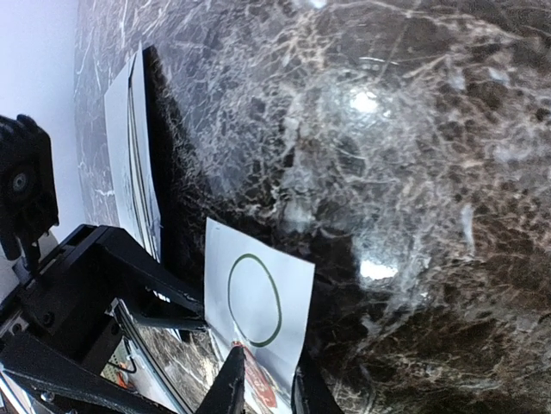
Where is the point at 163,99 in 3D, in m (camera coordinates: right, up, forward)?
(-0.059, 0.061, 0.153)

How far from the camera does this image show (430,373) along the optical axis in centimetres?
6.3

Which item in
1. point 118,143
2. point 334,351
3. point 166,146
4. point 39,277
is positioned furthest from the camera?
point 118,143

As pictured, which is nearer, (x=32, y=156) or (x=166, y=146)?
(x=32, y=156)

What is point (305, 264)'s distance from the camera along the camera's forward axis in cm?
8.1

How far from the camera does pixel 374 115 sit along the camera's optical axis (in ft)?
0.215

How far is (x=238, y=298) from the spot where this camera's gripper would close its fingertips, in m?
0.027

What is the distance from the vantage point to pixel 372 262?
0.243 ft

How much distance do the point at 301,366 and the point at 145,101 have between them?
0.572ft

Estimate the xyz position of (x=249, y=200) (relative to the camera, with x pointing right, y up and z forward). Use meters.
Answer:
(-0.007, 0.003, 0.109)

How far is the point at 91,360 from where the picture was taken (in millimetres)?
131

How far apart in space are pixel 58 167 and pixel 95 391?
2.198 ft

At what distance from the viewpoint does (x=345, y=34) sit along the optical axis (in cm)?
6.6

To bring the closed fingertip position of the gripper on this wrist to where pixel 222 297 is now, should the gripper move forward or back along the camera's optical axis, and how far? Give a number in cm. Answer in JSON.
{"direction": "forward", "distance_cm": 2.8}

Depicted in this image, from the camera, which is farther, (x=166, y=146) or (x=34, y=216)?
(x=166, y=146)

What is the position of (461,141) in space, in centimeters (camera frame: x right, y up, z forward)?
(4.0, 1.4, 5.1)

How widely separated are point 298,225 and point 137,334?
391 mm

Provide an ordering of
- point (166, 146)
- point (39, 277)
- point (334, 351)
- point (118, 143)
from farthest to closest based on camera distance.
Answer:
point (118, 143) → point (166, 146) → point (39, 277) → point (334, 351)

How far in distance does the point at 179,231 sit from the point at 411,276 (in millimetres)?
132

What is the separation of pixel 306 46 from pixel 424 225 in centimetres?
5.8

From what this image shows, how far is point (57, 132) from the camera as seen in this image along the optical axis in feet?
1.816

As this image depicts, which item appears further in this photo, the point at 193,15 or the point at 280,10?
the point at 193,15

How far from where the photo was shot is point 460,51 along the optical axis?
0.046 m

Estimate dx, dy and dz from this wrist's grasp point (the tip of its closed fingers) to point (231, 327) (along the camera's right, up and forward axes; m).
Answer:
(-0.016, 0.001, 0.024)

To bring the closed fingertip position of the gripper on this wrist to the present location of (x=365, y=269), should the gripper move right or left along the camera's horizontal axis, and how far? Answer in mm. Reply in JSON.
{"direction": "right", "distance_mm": 26}

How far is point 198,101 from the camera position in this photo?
12.4 centimetres
